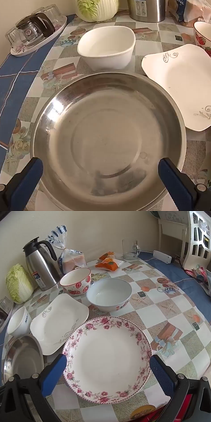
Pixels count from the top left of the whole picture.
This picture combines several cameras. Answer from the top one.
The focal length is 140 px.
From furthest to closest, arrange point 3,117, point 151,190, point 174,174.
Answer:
1. point 3,117
2. point 151,190
3. point 174,174

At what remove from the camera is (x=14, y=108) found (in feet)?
0.937

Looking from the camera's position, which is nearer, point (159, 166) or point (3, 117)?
point (159, 166)

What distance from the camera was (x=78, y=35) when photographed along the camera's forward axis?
38.0 cm

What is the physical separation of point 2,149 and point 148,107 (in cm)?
32.2

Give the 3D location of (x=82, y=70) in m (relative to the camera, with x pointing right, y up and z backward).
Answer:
(-0.050, 0.079, -0.295)

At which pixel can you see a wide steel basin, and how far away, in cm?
[108, 142], 20.3 cm

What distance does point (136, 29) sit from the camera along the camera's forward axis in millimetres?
344

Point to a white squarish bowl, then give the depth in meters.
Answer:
(107, 47), 0.302 meters

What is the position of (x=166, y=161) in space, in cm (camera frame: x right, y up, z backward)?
(4.9, -4.3, -9.3)

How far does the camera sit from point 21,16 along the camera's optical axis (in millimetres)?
495

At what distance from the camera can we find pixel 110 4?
1.078ft

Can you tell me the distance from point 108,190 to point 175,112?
0.470 feet

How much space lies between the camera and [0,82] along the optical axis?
0.369 metres

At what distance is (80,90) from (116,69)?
0.257 ft

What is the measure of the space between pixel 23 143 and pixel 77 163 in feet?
0.422

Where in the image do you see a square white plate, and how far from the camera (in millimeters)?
[189,87], 218 millimeters

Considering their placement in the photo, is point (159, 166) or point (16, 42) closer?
point (159, 166)

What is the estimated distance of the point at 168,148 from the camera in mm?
175

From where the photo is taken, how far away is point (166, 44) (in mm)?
293
